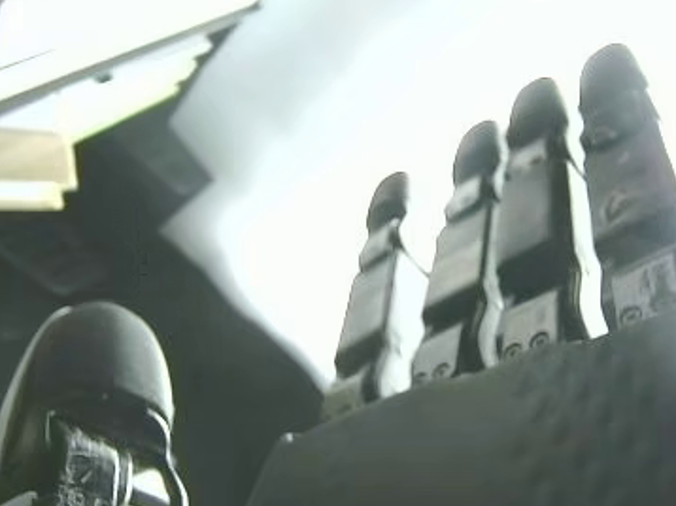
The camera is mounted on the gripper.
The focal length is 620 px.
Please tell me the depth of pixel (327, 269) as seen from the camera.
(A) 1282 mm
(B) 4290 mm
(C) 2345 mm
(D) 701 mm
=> (D)
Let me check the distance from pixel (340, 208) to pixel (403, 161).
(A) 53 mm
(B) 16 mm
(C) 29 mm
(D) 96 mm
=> (D)
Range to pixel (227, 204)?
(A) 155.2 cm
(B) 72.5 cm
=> (B)
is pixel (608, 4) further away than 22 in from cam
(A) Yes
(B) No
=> (B)
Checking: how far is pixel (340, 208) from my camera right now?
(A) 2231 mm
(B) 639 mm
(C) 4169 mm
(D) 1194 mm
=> (B)
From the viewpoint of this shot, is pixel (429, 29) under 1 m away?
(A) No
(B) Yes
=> (B)
